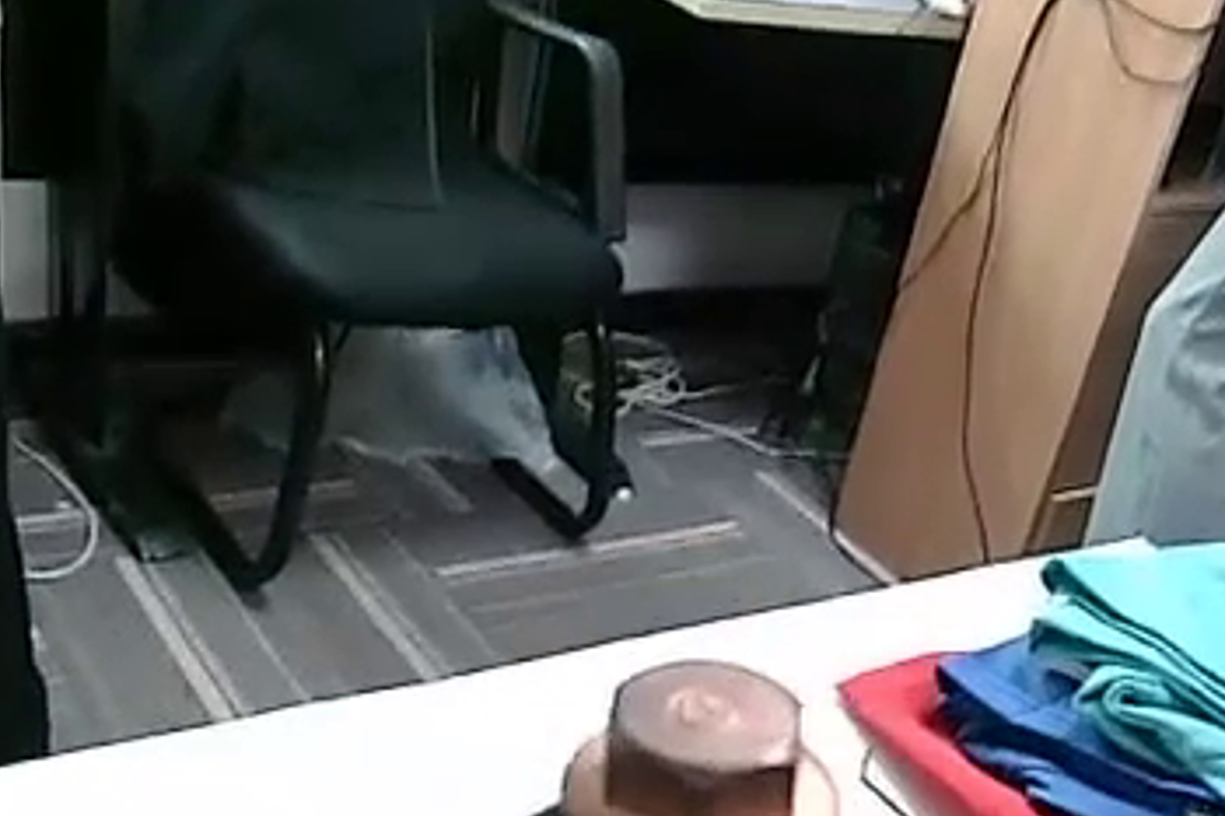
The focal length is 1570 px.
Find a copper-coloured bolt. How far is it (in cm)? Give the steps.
Pixel: (698, 796)
Edges: (565, 777), (831, 777)
Span in pixels = 831 - 565 = 266 px
True span: about 2.2 cm
Distance = focal length * true span / span in pixels = 1570 * 2.2 / 266 = 13.0 cm
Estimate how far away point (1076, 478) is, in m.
2.229
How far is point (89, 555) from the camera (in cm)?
198.1
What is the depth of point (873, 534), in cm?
246.9
